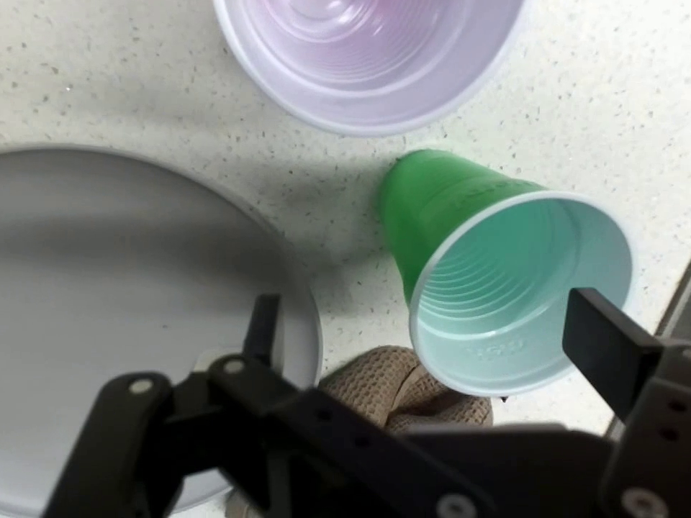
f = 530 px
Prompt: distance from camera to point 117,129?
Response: 257 millimeters

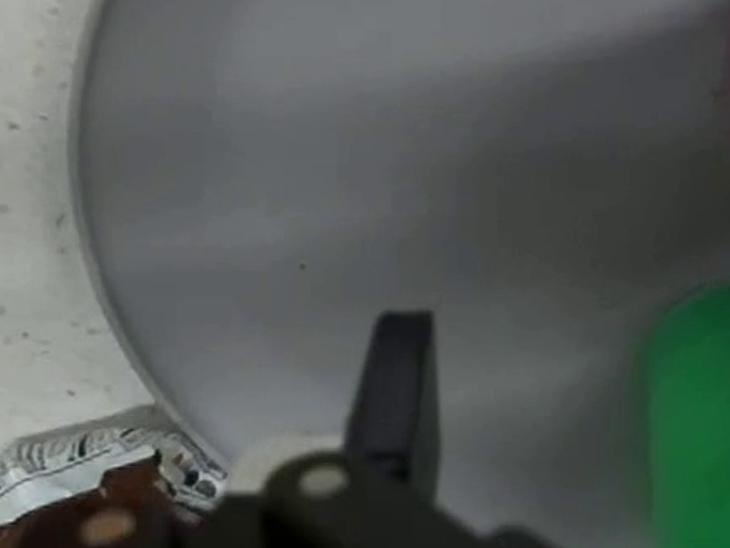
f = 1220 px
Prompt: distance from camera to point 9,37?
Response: 316 millimeters

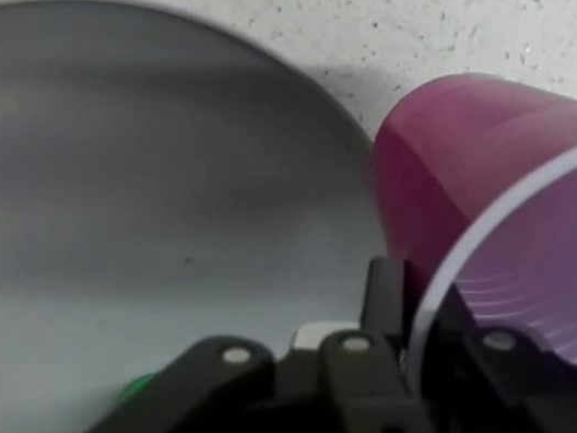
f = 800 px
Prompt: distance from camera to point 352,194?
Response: 319 millimeters

